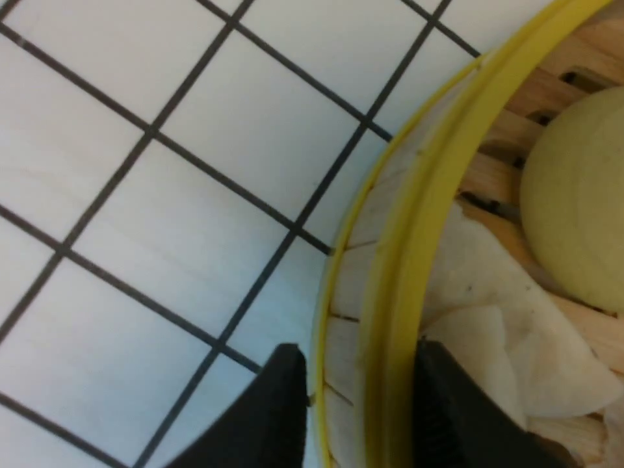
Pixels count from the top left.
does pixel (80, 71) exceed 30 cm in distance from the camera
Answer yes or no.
no
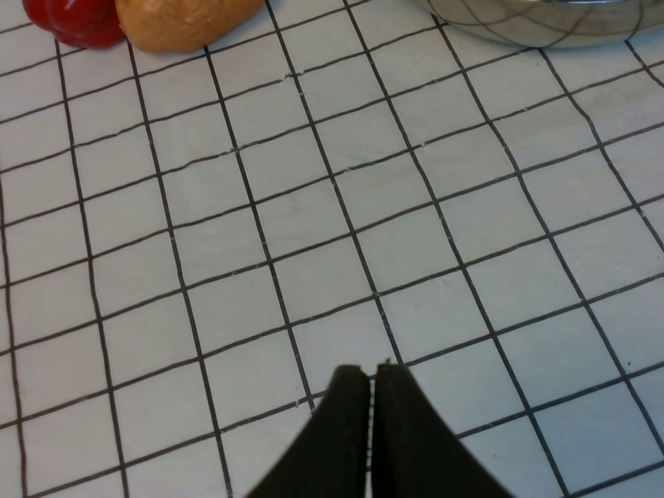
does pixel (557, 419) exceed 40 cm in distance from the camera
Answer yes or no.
no
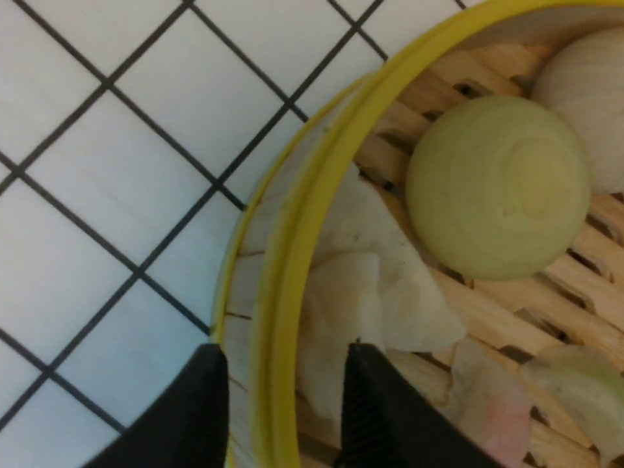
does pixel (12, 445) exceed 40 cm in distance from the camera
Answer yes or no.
no
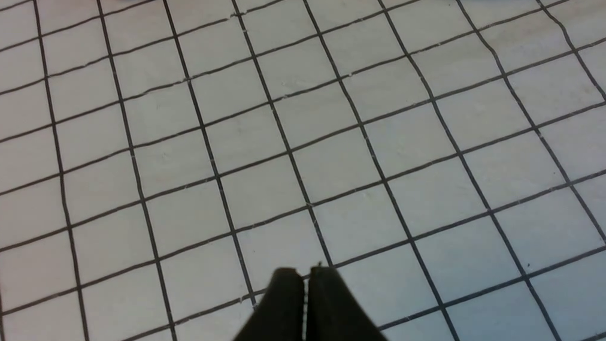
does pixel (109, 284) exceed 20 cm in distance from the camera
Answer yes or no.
yes
